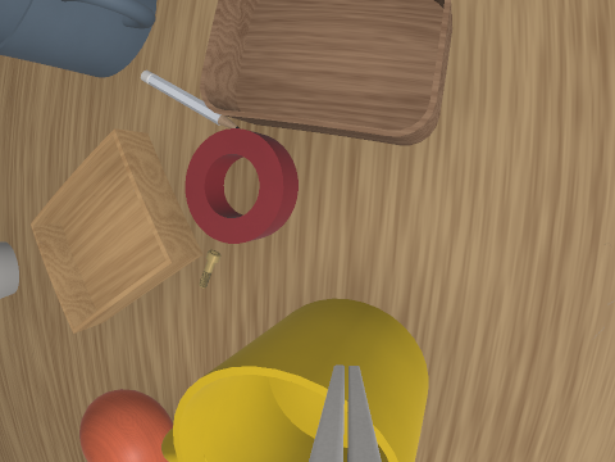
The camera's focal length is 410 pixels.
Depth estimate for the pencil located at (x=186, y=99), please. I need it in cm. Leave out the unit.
22.1
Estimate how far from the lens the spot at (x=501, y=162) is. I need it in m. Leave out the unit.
0.174
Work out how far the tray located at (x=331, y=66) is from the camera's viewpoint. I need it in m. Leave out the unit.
0.194
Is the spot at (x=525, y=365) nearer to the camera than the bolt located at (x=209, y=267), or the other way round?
spot at (x=525, y=365)
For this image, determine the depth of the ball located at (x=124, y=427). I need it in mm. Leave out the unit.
210
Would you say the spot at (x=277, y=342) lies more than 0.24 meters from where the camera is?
no
